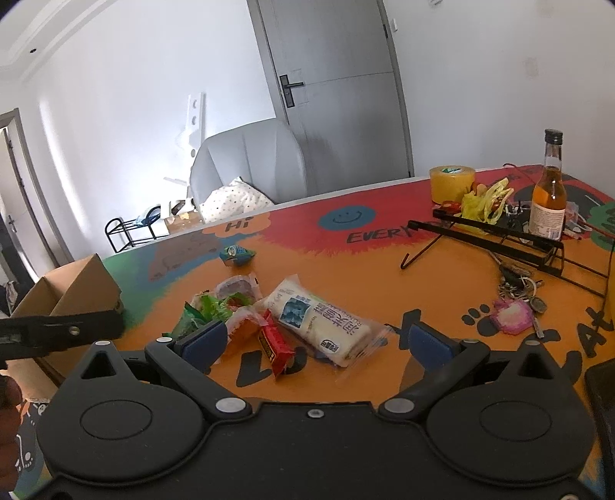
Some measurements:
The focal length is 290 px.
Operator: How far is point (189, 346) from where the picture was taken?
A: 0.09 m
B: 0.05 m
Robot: A
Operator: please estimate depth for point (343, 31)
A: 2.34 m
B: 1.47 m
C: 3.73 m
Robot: B
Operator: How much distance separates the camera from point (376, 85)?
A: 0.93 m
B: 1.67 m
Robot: B
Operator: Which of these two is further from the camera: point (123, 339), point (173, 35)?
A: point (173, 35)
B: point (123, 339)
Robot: A
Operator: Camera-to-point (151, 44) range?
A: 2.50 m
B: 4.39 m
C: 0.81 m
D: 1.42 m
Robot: D
